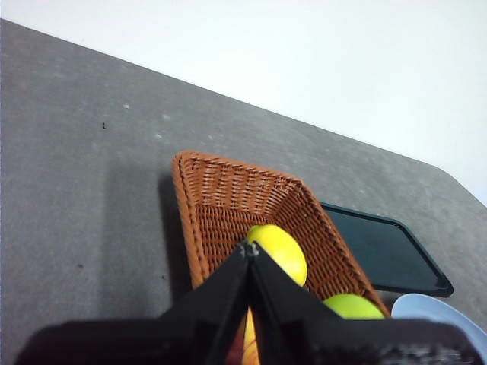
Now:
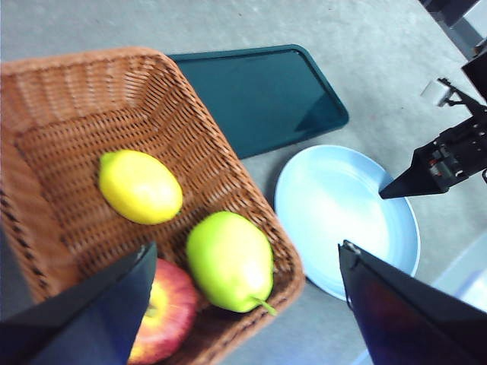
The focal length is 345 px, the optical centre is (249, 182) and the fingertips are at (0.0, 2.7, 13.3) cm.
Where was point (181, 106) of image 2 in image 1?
[310, 218]
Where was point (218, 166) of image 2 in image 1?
[338, 267]
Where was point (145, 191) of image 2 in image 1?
[281, 258]
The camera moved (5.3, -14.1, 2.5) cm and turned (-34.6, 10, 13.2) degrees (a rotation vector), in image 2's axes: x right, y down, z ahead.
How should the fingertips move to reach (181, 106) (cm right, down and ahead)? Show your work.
In image 1: (310, 218)
Lens distortion: small
Corrected for the turn = (310, 218) rotated by (34.6, -10, -13.2) degrees = (233, -14)
Disparity in y = -14 - 106 = -120 px
Pixels from centre = -14 - 182 = -196 px
Depth = (focal length * move down - pixels from centre * move ahead) / disparity = (345 * (-14.1) - (-196) * 2.5) / (-120) = (-4864.5 - (-490)) / (-120) = -4374.5 / (-120) = 36.5 cm
Right of the camera = (x - centre x) * depth / focal length = (181 - 249) * 36.5 / 345 = -7.2 cm
Down from the camera = (y - centre y) * depth / focal length = (106 - 182) * 36.5 / 345 = -8.0 cm
Offset = (right, down, depth) - fingertips = (-7.2, -8.0, 36.5) - (0.0, 2.7, 13.3) = (-7.2, -10.7, 23.2) cm
Would closing now pinch that exact spot? no
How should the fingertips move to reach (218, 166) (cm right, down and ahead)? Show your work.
In image 1: (338, 267)
Lens distortion: small
Corrected for the turn = (338, 267) rotated by (34.6, -10, -13.2) degrees = (270, 37)
Disparity in y = 37 - 166 = -129 px
Pixels from centre = 37 - 182 = -145 px
Depth = (focal length * move down - pixels from centre * move ahead) / disparity = (345 * (-14.1) - (-145) * 2.5) / (-129) = (-4864.5 - (-362.5)) / (-129) = -4502 / (-129) = 34.9 cm
Right of the camera = (x - centre x) * depth / focal length = (218 - 249) * 34.9 / 345 = -3.1 cm
Down from the camera = (y - centre y) * depth / focal length = (166 - 182) * 34.9 / 345 = -1.6 cm
Offset = (right, down, depth) - fingertips = (-3.1, -1.6, 34.9) - (0.0, 2.7, 13.3) = (-3.1, -4.3, 21.6) cm
Would closing now pinch that exact spot? no
